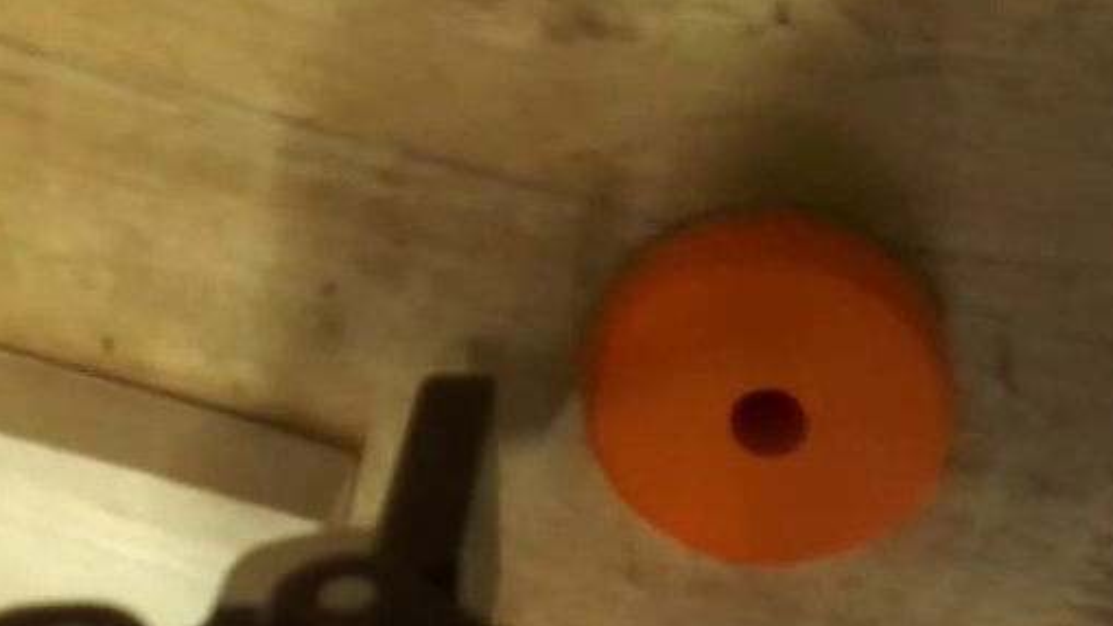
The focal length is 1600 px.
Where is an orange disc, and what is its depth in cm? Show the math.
Pixel: (770, 366)
Opposite edges: (586, 422), (946, 356)
Apparent size = sqrt((946 - 586)**2 + (422 - 356)**2) = 366 px
Real size ~ 3.5 cm
Distance = focal length * real size / apparent size = 1600 * 3.5 / 366 = 15.3 cm
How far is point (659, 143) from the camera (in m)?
0.156
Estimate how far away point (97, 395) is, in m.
0.172
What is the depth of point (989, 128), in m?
0.152
